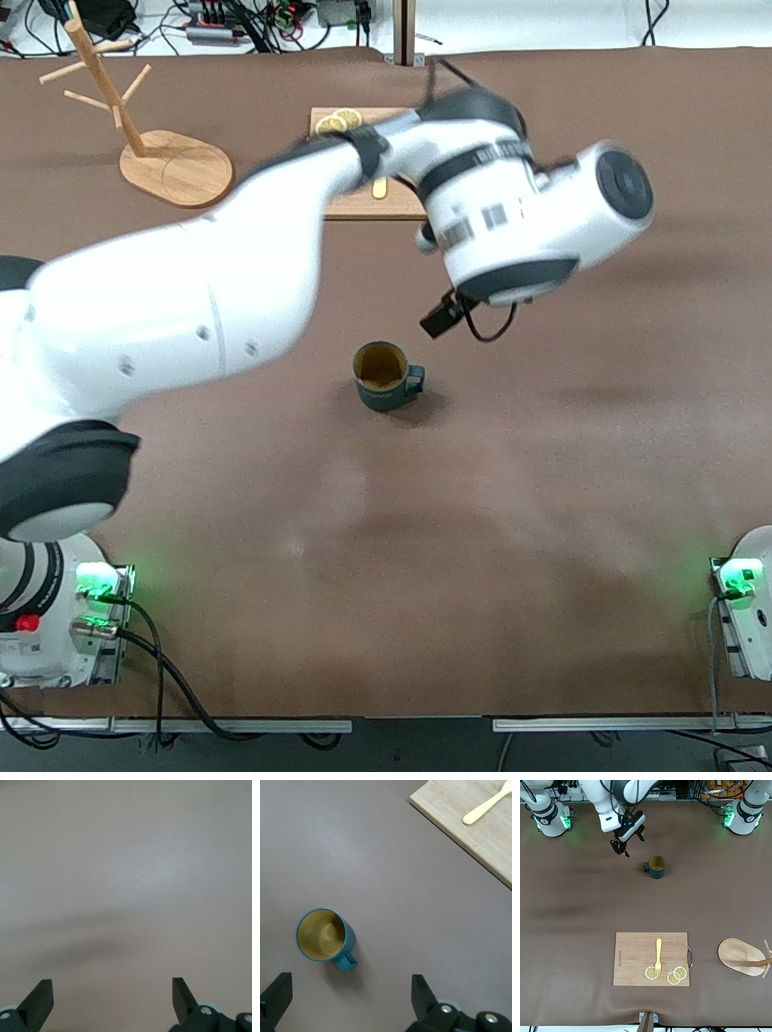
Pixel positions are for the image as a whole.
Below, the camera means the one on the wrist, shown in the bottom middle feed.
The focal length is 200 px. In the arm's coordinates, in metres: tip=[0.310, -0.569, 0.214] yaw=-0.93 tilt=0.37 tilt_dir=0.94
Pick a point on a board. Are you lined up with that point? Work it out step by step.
Board: pixel (489, 837)
Where the gripper would land: (373, 973)
Error right in the image: about 0.239 m
Error up in the image: about 0.253 m
Image right, in the arm's axes = (cos(yaw), sin(yaw)) = (cos(-0.93), sin(-0.93)) = (0.598, -0.802)
Image up, in the arm's axes = (-sin(yaw), cos(yaw)) = (0.802, 0.598)
Move = error right * image right + error up * image up = 0.239 * (0.598, -0.802) + 0.253 * (0.802, 0.598) = (0.346, -0.040) m
New position = tip + move = (0.310, -0.569) + (0.346, -0.040) = (0.656, -0.609) m
Length of the move = sqrt(0.346^2 + (-0.040)^2) = 0.348 m
Lined up (within 0.02 m)? 0.348 >= 0.02, so no
